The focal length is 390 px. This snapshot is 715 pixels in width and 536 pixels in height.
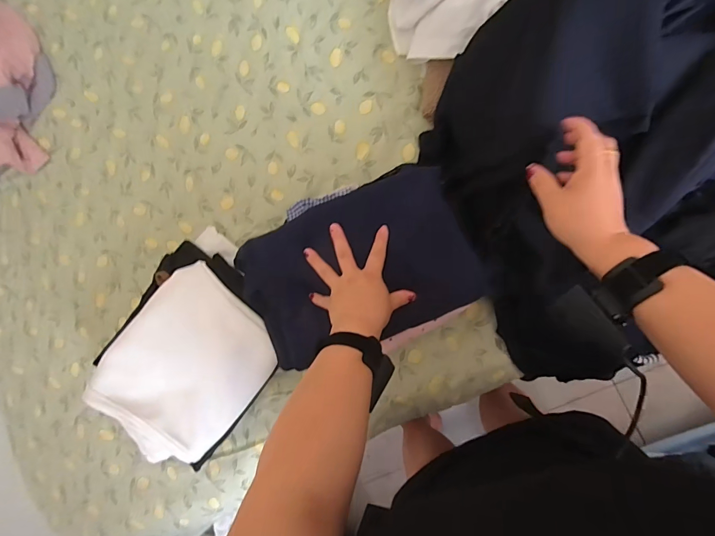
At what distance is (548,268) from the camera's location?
50.9 cm

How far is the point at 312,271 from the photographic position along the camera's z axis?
55.5 centimetres

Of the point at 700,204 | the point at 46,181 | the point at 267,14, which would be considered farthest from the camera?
the point at 46,181

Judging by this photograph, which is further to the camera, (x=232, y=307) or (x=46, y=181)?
(x=46, y=181)

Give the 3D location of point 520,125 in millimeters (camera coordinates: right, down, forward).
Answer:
(195, -171, 467)

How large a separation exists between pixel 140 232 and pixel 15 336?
32.9 cm

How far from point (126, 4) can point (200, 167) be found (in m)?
0.332

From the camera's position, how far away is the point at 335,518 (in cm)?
29.0

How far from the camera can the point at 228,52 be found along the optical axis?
0.666 metres

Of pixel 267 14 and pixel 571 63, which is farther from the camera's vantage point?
pixel 267 14

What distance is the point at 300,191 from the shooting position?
64.9 cm

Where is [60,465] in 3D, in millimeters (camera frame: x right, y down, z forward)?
(-560, 371, 731)

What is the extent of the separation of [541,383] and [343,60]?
40.53 inches

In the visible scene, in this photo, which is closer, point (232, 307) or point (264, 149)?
point (232, 307)

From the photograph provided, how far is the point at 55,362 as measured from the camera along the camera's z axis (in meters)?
0.730

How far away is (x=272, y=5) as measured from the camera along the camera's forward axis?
0.647 meters

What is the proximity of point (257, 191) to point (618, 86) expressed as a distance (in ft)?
1.702

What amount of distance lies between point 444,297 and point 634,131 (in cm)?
29.8

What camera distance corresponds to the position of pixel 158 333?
557mm

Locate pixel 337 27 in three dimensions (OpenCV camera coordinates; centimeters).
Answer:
(-3.3, -39.1, 63.1)

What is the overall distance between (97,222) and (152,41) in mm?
338

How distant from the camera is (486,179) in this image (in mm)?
501

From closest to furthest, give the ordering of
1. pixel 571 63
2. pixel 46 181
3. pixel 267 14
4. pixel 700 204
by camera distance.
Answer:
pixel 571 63 < pixel 700 204 < pixel 267 14 < pixel 46 181
